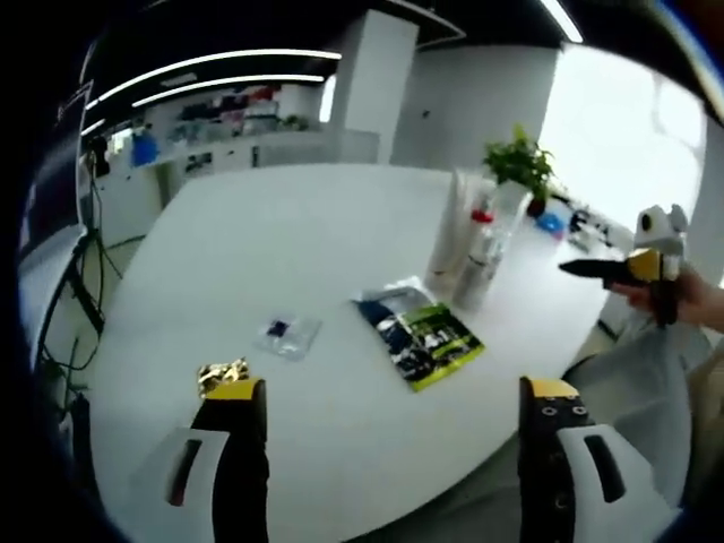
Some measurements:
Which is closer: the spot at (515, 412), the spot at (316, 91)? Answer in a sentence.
It's the spot at (515, 412).

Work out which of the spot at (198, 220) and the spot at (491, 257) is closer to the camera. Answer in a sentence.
The spot at (491, 257) is nearer.

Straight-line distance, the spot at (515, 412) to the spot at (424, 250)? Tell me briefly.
approx 33.6 cm

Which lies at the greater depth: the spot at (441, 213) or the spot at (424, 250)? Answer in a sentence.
The spot at (441, 213) is the more distant one.

